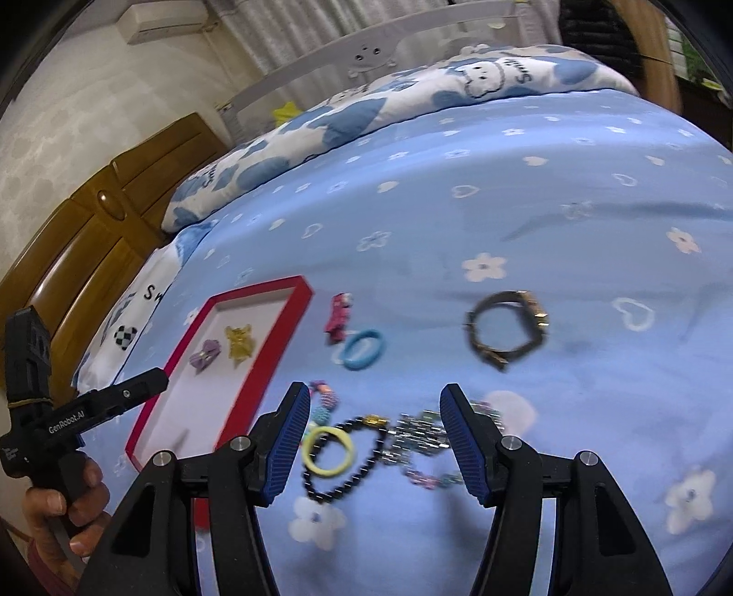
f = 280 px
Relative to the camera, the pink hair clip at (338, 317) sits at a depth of 0.27 metres.
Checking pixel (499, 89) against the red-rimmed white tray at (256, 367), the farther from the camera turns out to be pixel (499, 89).
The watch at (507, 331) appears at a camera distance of 0.19 metres.
